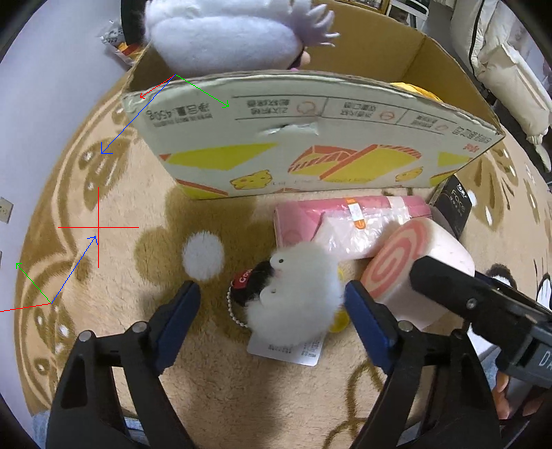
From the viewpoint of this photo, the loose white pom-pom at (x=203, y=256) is 6.1 in away.
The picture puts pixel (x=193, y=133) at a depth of 3.4 in.
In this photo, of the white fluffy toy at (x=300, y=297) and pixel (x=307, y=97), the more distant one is the white fluffy toy at (x=300, y=297).
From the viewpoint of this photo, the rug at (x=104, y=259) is 5.8 in away.
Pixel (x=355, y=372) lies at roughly 5.2 in from the camera.
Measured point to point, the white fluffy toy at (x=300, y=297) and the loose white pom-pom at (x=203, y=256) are 3.3 in apart.
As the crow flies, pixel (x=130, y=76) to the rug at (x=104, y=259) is 6.2 in.
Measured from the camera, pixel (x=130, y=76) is 2.4 in away.
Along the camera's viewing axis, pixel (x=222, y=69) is 2.5 in out.
